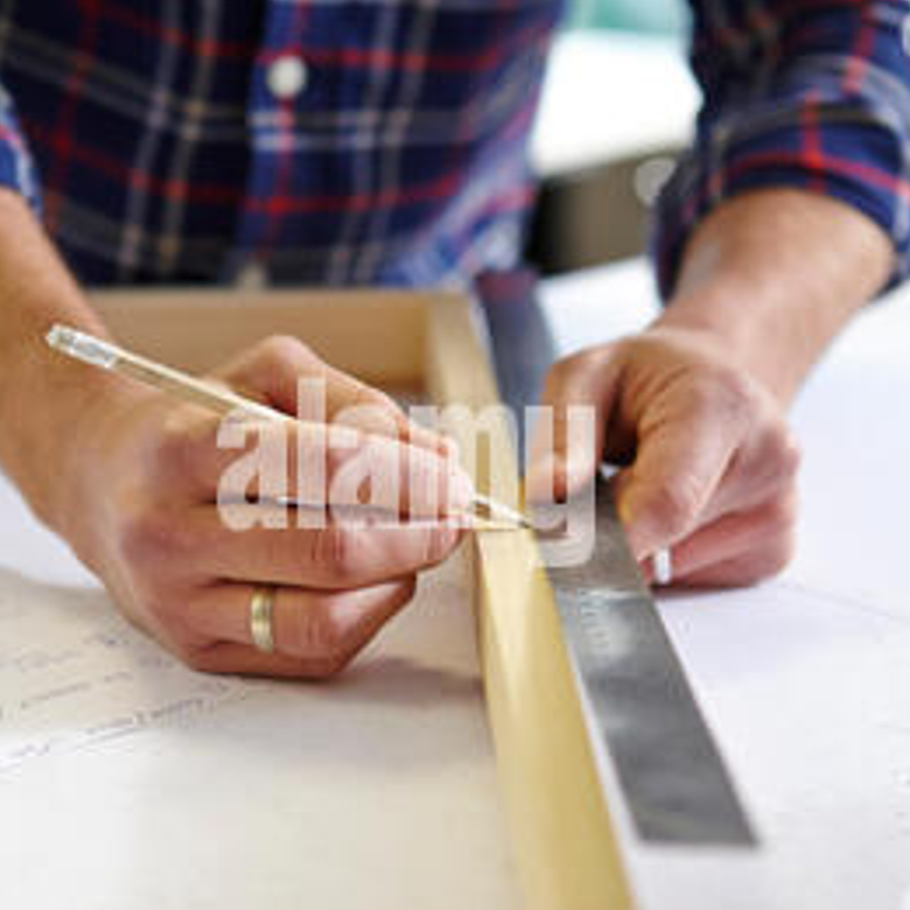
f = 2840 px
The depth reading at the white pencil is 79.0 centimeters.
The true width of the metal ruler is 2.5 centimeters.
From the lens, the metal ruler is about 76.5 centimeters away.
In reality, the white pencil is 0.7 centimeters wide.
